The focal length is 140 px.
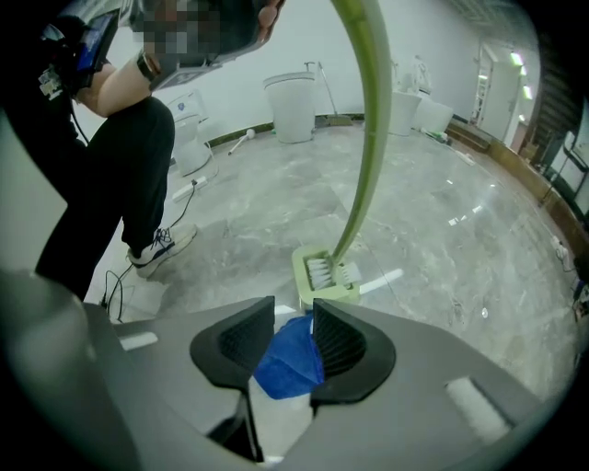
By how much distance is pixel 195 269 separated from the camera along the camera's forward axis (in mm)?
364

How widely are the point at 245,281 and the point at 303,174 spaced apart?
507 millimetres

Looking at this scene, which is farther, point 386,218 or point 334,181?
point 334,181

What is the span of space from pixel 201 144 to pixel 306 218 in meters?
1.234

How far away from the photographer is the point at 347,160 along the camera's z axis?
66.1 centimetres

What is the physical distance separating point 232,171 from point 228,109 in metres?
1.187

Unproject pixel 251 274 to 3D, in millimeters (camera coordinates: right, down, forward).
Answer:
(-110, 112, 334)

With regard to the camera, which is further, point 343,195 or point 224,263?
point 343,195

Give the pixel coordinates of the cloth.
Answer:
(287,361)

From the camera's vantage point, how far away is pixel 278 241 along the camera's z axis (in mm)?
388

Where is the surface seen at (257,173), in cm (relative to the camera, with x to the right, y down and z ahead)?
(-20.1, -30.1, 68.8)

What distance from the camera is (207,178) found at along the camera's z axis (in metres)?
0.794

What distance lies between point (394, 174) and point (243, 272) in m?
0.726

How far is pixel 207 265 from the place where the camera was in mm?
367

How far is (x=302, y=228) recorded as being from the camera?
407 mm

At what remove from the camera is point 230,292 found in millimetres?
309

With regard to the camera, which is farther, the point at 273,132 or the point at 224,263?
the point at 273,132

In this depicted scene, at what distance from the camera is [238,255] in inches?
14.83
